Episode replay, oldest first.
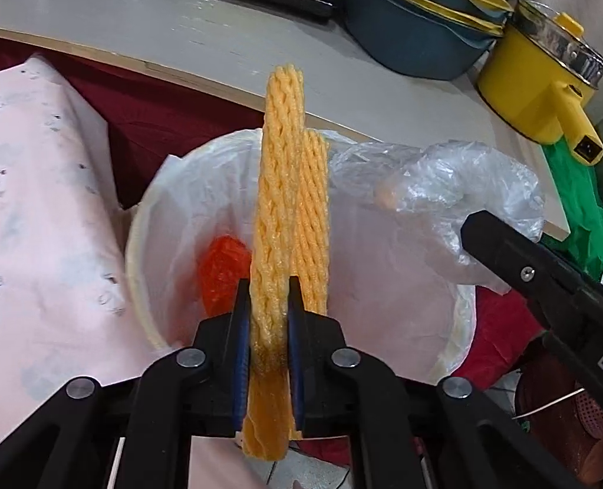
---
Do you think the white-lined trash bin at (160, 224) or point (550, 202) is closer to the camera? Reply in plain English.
The white-lined trash bin at (160, 224), it seems.

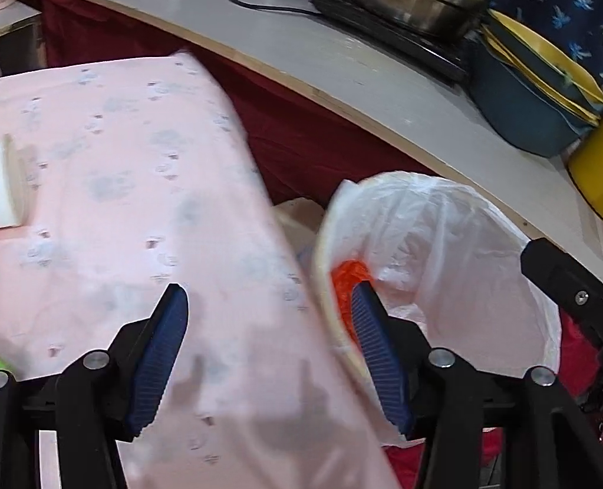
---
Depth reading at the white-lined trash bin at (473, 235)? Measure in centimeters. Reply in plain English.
Its depth is about 36.9 cm.

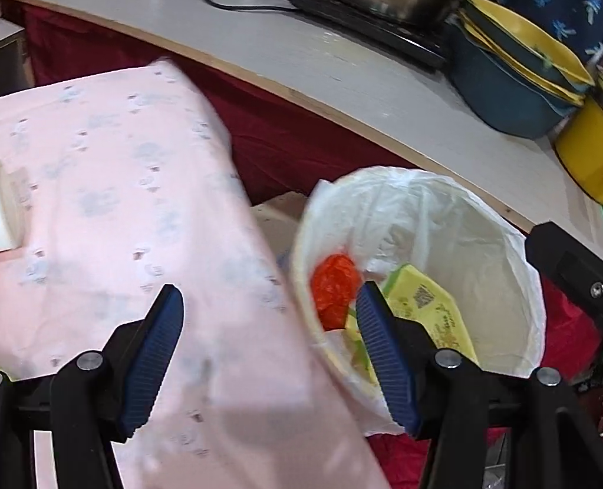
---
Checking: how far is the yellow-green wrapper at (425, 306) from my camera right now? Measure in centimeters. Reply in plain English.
About 33.2 cm from the camera.

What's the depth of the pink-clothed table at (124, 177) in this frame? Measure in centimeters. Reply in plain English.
That's 29.3 cm.

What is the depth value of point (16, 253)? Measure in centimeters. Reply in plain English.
It's roughly 22.7 cm from the lens.

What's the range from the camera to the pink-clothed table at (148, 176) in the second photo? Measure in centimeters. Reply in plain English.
About 27.5 cm from the camera.

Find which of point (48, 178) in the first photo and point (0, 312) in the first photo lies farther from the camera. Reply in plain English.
My answer is point (48, 178) in the first photo.

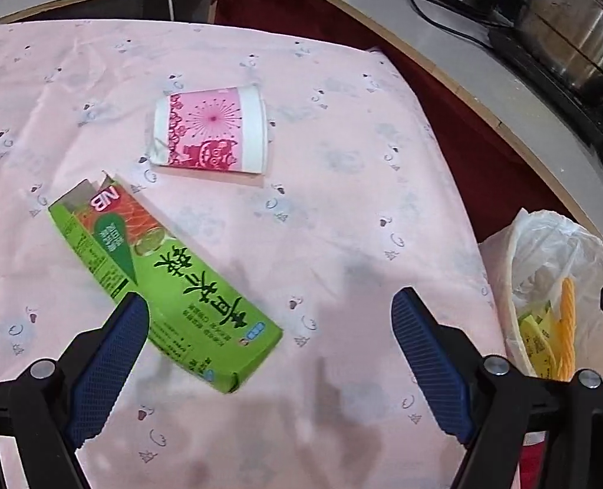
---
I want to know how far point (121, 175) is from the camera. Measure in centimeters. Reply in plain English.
The camera is 24.4 cm from point (121, 175).

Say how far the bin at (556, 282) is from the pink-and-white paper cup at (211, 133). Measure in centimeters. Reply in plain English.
About 44.9 cm.

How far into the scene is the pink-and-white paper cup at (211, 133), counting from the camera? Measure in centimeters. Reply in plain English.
That's 24.1 cm.

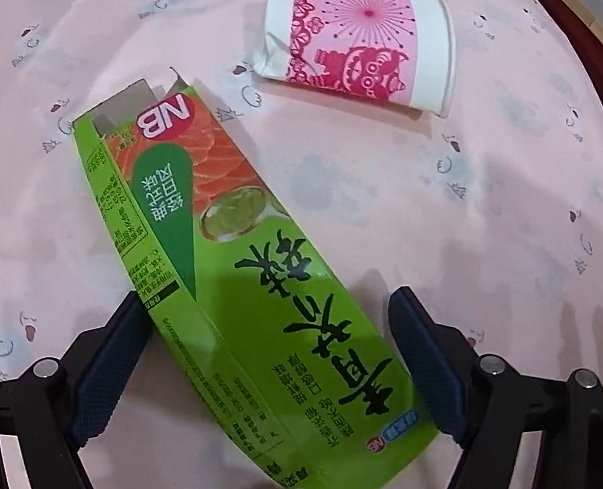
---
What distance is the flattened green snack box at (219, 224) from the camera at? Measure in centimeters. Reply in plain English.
Around 10.7 cm.

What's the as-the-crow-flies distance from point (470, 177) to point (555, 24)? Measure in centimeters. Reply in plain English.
approx 26.8 cm

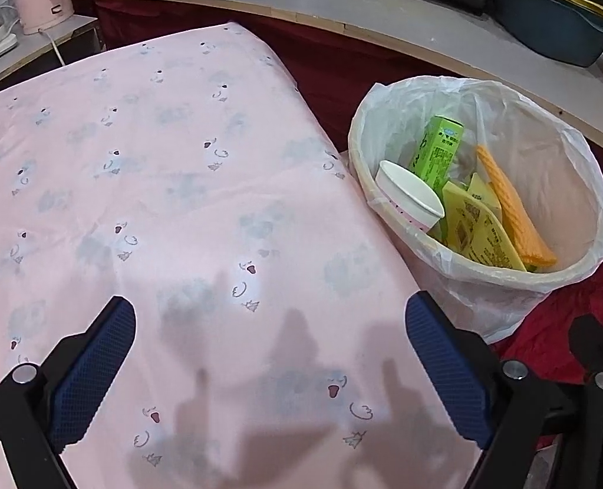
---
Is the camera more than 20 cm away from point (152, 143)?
Yes.

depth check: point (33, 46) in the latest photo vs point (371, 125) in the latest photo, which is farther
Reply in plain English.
Point (33, 46) in the latest photo, I'd say.

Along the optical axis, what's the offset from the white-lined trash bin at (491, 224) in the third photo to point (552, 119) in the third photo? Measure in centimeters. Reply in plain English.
Roughly 5.8 cm.

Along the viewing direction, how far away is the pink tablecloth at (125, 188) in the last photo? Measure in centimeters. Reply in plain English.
It's roughly 25.8 cm from the lens.

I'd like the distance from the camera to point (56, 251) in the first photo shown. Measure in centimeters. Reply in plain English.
It's about 20.7 cm away.

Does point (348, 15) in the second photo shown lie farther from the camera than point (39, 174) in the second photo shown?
Yes.

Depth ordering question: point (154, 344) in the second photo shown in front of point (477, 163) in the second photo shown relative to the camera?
Yes.

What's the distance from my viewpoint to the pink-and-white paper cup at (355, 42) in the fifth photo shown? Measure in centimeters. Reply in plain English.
The depth is 12.9 cm.

